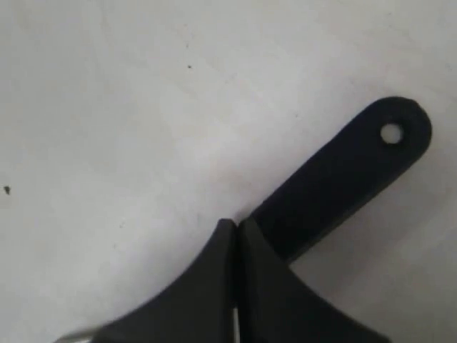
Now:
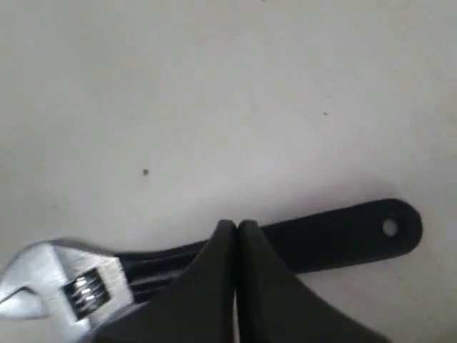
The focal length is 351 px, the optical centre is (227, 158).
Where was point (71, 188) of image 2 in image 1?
out of view
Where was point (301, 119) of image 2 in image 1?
[177, 70]
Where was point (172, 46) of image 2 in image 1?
[11, 22]
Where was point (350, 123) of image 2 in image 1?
[236, 59]
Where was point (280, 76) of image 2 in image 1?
[142, 23]
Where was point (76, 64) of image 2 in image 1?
out of view
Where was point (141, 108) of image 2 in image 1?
out of view
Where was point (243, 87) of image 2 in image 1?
[102, 49]
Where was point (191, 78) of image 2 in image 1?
[40, 55]
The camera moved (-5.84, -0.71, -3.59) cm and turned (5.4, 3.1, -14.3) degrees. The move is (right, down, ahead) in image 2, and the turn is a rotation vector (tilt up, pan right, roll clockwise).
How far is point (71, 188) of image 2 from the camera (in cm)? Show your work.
In image 1: out of view, so can't triangulate
Depth by eye ≈ 18.3 cm
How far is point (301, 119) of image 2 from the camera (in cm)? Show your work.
In image 1: (177, 70)
Lens distortion: small
Without the rotation = (177, 70) rotated by (-5.4, -3.1, 14.3) degrees = (178, 92)
Shift in x = 178 - 301 = -123 px
Pixels from centre = 178 - 227 = -49 px
Depth = (focal length · move right - pixels from centre · move ahead) / shift = (351 · (-5.84) - (-49) · (-3.59)) / (-123) = (-2049.84 - 175.91) / (-123) = -2225.75 / (-123) = 18.1 cm
